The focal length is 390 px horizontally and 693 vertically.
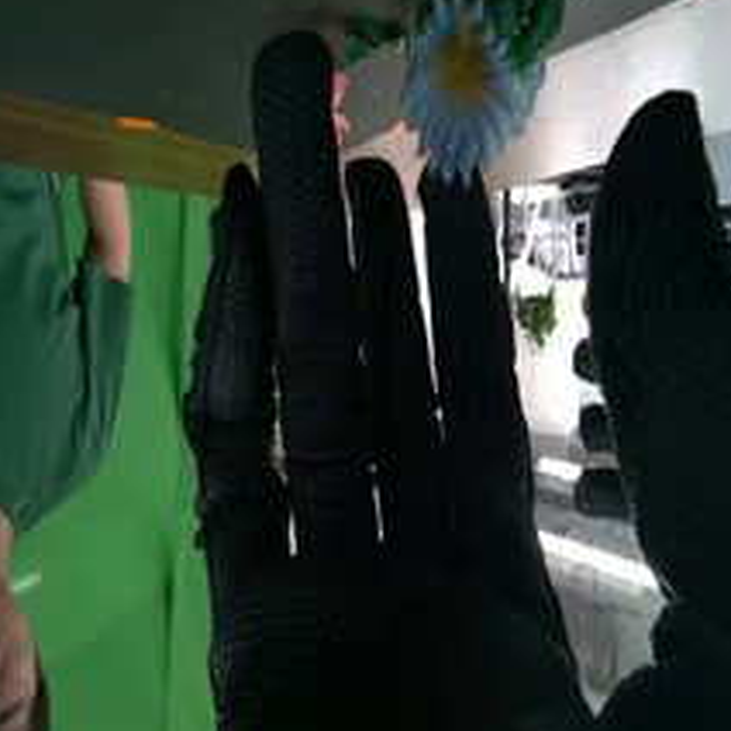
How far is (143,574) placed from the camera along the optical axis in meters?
1.27

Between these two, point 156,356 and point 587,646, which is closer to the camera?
point 156,356

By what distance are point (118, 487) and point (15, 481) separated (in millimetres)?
647

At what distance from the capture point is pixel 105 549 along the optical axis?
46.74 inches

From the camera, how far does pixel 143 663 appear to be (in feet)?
4.21

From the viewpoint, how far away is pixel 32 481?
0.64m

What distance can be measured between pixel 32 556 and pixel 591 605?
11.956ft

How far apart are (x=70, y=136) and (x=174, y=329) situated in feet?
3.91

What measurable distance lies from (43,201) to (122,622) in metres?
0.87

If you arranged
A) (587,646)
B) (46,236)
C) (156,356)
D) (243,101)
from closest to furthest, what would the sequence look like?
(243,101), (46,236), (156,356), (587,646)

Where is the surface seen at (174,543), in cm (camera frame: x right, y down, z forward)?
(-65.8, 34.4, 135.4)

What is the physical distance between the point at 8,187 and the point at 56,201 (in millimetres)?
72

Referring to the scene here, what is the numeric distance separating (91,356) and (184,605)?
0.87 meters

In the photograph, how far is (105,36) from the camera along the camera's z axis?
181 mm

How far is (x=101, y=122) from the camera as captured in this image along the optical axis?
248mm

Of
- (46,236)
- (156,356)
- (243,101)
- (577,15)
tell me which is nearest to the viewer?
(577,15)

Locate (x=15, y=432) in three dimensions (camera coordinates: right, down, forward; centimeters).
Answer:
(-53.7, 5.8, 60.9)

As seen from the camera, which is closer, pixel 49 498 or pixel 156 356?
pixel 49 498

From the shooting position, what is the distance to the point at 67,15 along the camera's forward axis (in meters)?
0.17

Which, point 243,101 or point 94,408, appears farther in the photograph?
point 94,408

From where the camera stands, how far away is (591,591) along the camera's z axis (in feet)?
10.57

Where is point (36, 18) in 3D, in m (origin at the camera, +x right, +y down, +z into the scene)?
(-0.142, -0.084, 0.171)

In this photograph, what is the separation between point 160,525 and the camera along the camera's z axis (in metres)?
1.32
